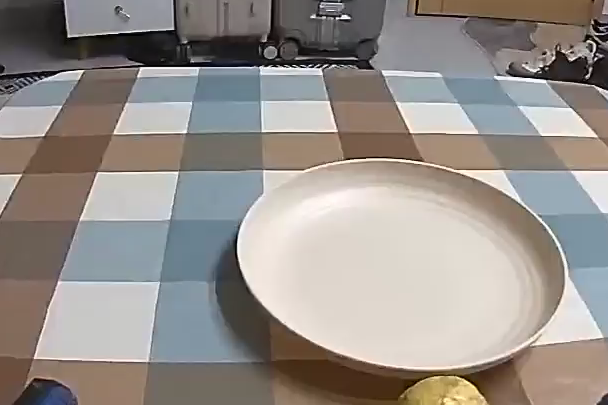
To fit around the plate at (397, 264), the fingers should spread 0.23m.
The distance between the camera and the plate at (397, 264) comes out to 0.44m.
